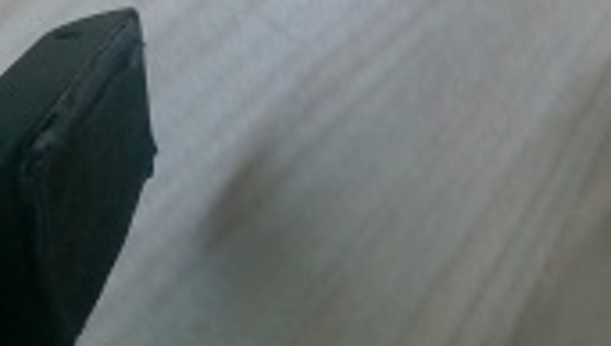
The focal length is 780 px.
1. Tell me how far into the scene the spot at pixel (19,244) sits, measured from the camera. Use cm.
7 cm from the camera.
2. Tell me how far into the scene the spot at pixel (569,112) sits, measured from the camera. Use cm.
11 cm from the camera.
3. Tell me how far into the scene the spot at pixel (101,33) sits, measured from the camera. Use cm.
9 cm from the camera.
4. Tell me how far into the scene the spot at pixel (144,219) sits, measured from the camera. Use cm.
12 cm from the camera.
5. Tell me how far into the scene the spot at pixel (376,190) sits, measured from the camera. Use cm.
12 cm from the camera.
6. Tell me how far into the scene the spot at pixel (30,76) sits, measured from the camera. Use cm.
8 cm from the camera.
